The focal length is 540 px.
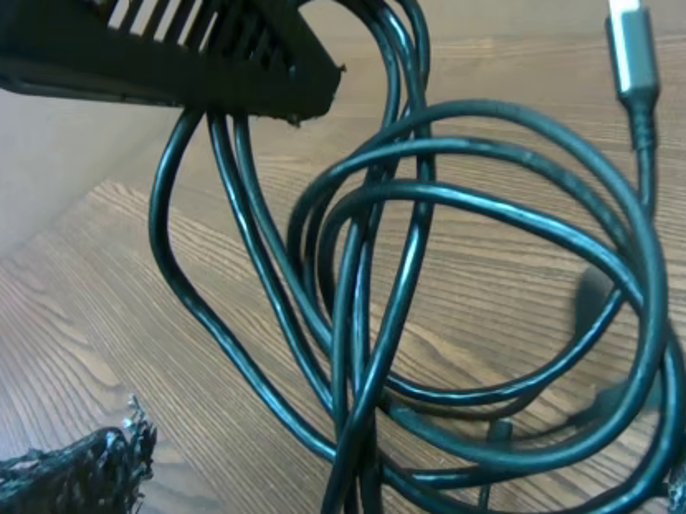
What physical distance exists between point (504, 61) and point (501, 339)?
0.364 meters

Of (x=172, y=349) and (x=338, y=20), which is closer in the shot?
(x=172, y=349)

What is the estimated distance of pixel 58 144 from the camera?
2.766ft

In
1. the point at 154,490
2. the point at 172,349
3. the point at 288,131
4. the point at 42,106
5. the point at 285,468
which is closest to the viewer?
the point at 285,468

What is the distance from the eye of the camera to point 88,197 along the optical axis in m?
0.857

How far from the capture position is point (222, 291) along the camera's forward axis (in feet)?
1.664

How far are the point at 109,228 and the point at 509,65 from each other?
535mm

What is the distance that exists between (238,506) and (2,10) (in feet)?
1.002

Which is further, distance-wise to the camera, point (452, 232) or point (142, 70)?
point (452, 232)

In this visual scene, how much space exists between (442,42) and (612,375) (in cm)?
52.6

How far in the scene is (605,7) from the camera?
49.4cm

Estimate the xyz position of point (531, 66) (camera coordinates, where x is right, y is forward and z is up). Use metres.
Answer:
(0.195, 0.533, 0.196)

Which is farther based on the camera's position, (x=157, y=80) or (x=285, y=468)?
(x=285, y=468)

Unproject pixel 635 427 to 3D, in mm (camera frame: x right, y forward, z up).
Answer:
(146, 250, -85)

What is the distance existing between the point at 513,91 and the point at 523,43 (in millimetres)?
97

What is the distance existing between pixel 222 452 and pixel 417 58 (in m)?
0.307

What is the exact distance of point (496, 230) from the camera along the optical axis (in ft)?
1.285

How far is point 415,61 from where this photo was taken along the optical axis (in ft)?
0.498

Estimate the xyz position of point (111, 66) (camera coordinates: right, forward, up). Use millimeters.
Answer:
(-47, 116, 39)

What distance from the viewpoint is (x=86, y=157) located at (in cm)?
86.9

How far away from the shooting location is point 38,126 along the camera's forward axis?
82.2cm

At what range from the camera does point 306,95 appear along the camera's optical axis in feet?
0.488

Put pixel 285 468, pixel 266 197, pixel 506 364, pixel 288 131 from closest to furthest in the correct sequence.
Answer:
pixel 506 364, pixel 285 468, pixel 266 197, pixel 288 131
